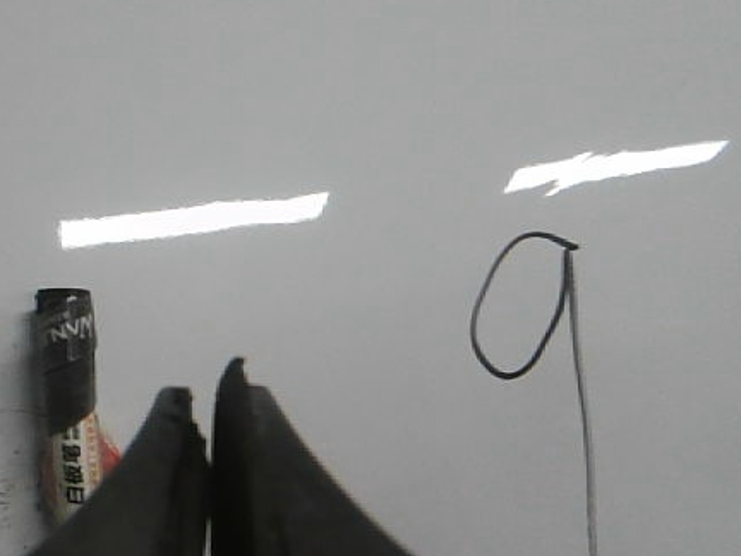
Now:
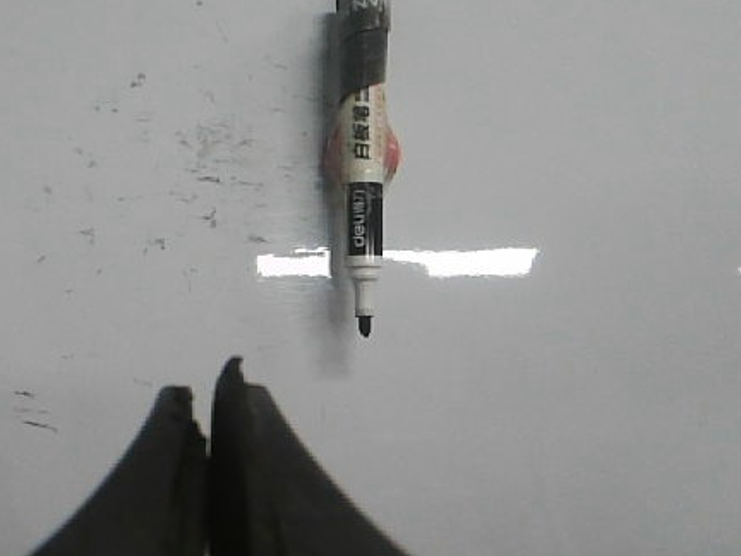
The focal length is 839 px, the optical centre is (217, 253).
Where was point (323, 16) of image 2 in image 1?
[26, 315]
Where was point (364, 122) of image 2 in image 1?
[75, 463]
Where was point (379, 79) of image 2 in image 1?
[89, 410]
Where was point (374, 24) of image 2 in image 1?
[77, 355]
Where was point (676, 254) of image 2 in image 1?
[403, 513]
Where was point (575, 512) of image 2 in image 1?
out of view
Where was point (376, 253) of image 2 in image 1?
out of view
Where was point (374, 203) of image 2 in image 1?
hidden
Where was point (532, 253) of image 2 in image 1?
hidden
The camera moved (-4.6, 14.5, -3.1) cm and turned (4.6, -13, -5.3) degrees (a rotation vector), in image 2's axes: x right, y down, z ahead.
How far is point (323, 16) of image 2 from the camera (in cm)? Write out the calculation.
Match in image 1: (26, 315)
Lens distortion: small
With the camera's turn undone = (26, 315) rotated by (-4.6, 13, 5.3) degrees = (211, 372)
Shift in y = 372 − 16 = 356 px
Pixels from centre = 372 − 253 = 119 px
Depth = (focal length × move down − pixels from centre × move ahead) / shift = (839 × 14.5 − 119 × (-3.1)) / 356 = (12165.5 − (-368.9)) / 356 = 12534.4 / 356 = 35.2 cm
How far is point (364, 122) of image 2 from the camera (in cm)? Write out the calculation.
Match in image 1: (75, 463)
Lens distortion: small
With the camera's turn undone = (75, 463) rotated by (-4.6, 13, 5.3) degrees = (243, 527)
Shift in y = 527 − 122 = 405 px
Pixels from centre = 527 − 253 = 274 px
Depth = (focal length × move down − pixels from centre × move ahead) / shift = (839 × 14.5 − 274 × (-3.1)) / 405 = (12165.5 − (-849.4)) / 405 = 13014.9 / 405 = 32.1 cm
